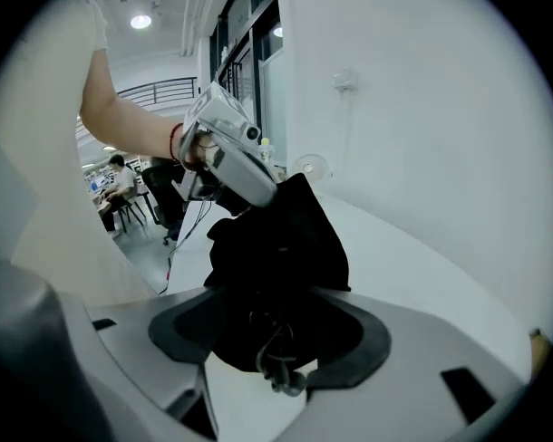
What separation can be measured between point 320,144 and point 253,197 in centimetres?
66.1

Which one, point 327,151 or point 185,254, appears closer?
point 185,254

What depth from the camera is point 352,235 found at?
345 mm

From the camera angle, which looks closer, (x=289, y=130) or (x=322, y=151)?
(x=322, y=151)

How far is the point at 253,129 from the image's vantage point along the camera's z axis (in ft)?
0.544

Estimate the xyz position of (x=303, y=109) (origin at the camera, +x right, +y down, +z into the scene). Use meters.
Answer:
(0.152, -0.604, 0.615)

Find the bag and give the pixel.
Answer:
[284,243]

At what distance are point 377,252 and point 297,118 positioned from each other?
30.17 inches

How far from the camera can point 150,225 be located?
1731 millimetres

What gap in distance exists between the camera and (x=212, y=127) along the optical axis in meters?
0.126

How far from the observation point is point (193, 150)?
0.457 feet

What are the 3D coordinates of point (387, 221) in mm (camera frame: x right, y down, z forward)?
(433, 2, 456)

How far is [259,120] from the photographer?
1.487 meters

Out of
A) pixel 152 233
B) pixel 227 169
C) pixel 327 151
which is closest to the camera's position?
pixel 227 169

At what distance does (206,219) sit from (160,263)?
1377 mm

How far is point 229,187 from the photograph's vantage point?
0.411 ft

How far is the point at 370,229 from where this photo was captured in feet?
1.211

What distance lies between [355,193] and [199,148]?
59.8cm
